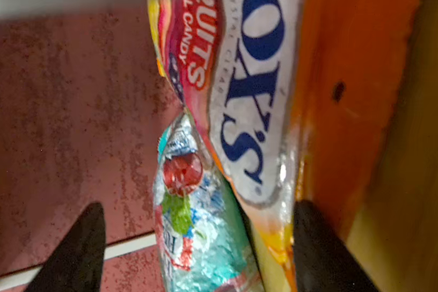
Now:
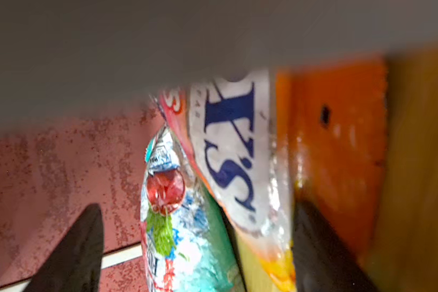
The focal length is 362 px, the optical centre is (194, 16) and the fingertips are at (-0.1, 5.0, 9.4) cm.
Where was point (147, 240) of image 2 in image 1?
[163, 221]
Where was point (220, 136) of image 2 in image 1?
[239, 110]
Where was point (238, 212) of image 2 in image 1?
[244, 185]
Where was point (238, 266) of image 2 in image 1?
[251, 246]
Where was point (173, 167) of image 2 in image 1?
[191, 151]
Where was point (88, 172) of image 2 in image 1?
[100, 162]
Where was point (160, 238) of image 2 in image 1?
[177, 217]
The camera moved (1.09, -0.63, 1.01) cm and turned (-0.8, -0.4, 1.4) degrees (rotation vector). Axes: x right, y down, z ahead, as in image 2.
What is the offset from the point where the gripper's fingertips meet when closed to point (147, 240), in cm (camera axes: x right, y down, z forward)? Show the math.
In image 1: (163, 221)
Lens distortion: small
Corrected for the turn = (163, 221) rotated by (0.8, 0.4, -1.4) degrees = (171, 215)
Parallax in y = 215 - 240 = -25 px
Pixels from centre = 215 - 16 = 199 px
Depth = (focal length * move down - pixels from centre * move ahead) / parallax = (362 * (-0.63) - 199 * 1.01) / (-25) = (-228.06 - 200.99) / (-25) = -429.05 / (-25) = 17.2 cm
Right of the camera ~ -2.2 cm
Down from the camera ~ 9.9 cm
From the fingertips = (right, down, depth) - fingertips = (-2.2, 9.9, 17.2) - (-0.1, 5.0, 9.4) = (-2.1, 4.9, 7.8) cm
Would closing now pinch that exact spot? no
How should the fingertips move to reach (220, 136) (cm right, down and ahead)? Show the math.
In image 1: (239, 110)
Lens distortion: small
Corrected for the turn = (239, 110) rotated by (0.8, 0.4, -1.4) degrees = (244, 104)
Parallax in y = 104 - 136 = -32 px
Pixels from centre = 104 - 16 = 88 px
Depth = (focal length * move down - pixels from centre * move ahead) / parallax = (362 * (-0.63) - 88 * 1.01) / (-32) = (-228.06 - 88.88) / (-32) = -316.94 / (-32) = 9.9 cm
Right of the camera ~ 0.7 cm
Down from the camera ~ 3.1 cm
From the fingertips = (right, down, depth) - fingertips = (0.7, 3.1, 9.9) - (-0.1, 5.0, 9.4) = (0.8, -1.9, 0.5) cm
Would closing now pinch that exact spot? maybe
